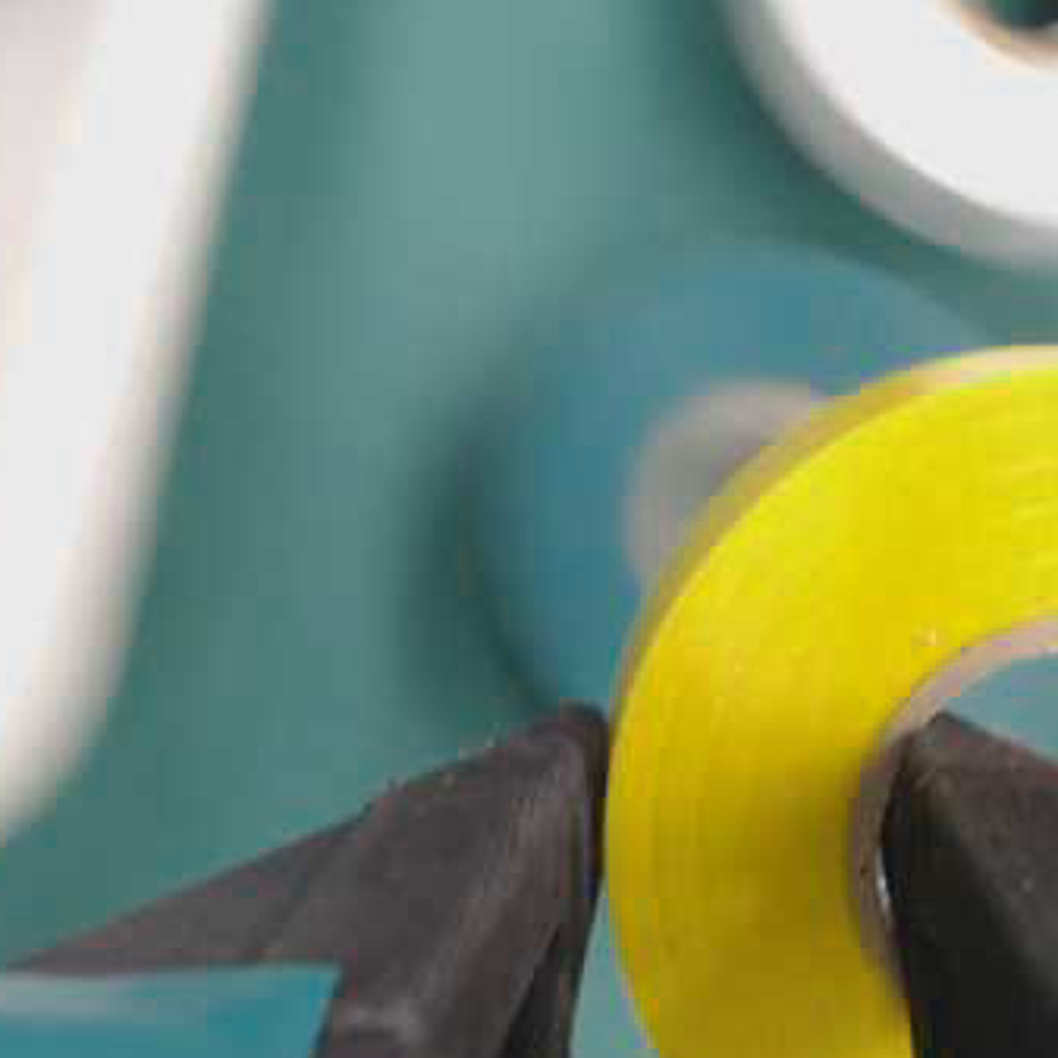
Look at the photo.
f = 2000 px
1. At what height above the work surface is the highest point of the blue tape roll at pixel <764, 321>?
1.7 cm.
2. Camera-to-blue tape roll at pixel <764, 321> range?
24.9 cm.
